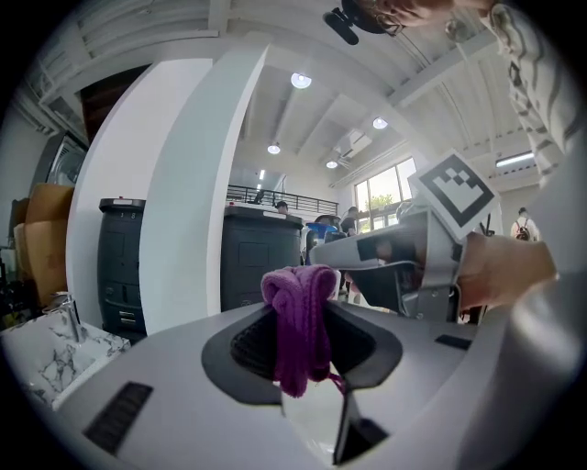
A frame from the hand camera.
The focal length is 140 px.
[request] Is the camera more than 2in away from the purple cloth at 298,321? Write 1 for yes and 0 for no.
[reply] 1
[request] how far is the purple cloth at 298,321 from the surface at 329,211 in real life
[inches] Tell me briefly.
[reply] approx 287.9in
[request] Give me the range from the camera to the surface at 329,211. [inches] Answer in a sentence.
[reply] The surface at 329,211 sits about 278.4in away.
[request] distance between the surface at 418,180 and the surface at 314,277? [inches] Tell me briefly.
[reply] Roughly 4.6in.
